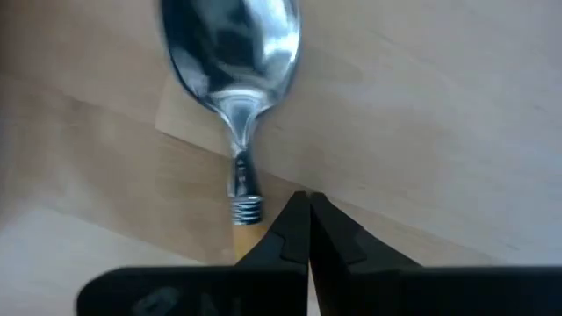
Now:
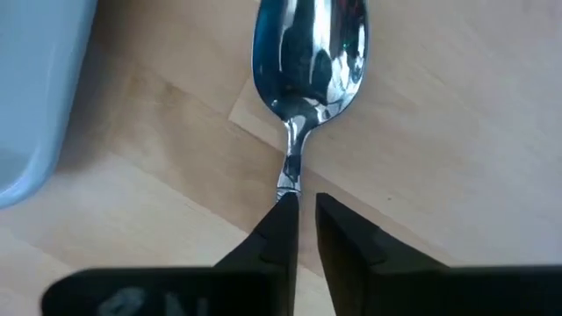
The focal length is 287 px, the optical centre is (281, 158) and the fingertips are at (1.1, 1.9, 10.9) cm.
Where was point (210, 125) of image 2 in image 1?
[133, 139]
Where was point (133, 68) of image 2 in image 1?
[21, 87]
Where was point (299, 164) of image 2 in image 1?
[253, 165]
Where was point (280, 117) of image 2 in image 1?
[215, 111]
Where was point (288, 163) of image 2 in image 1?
[243, 163]
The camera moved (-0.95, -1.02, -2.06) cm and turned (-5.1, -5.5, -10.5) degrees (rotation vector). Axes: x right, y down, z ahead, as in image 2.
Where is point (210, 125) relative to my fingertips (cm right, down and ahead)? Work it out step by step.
Match in image 1: (133, 139)
Lens distortion: small
With the camera's turn undone = (133, 139) rotated by (5.1, 5.5, 10.5) degrees = (172, 91)
Shift in x = 172 - 210 = -38 px
Pixels from centre = 172 - 281 = -109 px
Depth = (focal length * move right - pixels from centre * move ahead) / shift = (287 * (-0.95) - (-109) * (-2.06)) / (-38) = (-272.65 - 224.54) / (-38) = -497.19 / (-38) = 13.1 cm
Right of the camera = (x - centre x) * depth / focal length = (210 - 281) * 13.1 / 287 = -3.2 cm
Down from the camera = (y - centre y) * depth / focal length = (125 - 158) * 13.1 / 287 = -1.5 cm
Offset = (right, down, depth) - fingertips = (-3.2, -1.5, 13.1) - (1.1, 1.9, 10.9) = (-4.3, -3.4, 2.2) cm
Would closing now pinch that exact spot? no
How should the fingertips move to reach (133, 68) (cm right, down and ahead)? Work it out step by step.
Match in image 1: (21, 87)
Lens distortion: small
With the camera's turn undone = (21, 87) rotated by (5.1, 5.5, 10.5) degrees = (78, 24)
Shift in x = 78 - 133 = -55 px
Pixels from centre = 78 - 281 = -203 px
Depth = (focal length * move right - pixels from centre * move ahead) / shift = (287 * (-0.95) - (-203) * (-2.06)) / (-55) = (-272.65 - 418.18) / (-55) = -690.83 / (-55) = 12.6 cm
Right of the camera = (x - centre x) * depth / focal length = (133 - 281) * 12.6 / 287 = -6.5 cm
Down from the camera = (y - centre y) * depth / focal length = (68 - 158) * 12.6 / 287 = -4.0 cm
Offset = (right, down, depth) - fingertips = (-6.5, -4.0, 12.6) - (1.1, 1.9, 10.9) = (-7.6, -5.9, 1.7) cm
Would closing now pinch that exact spot? no
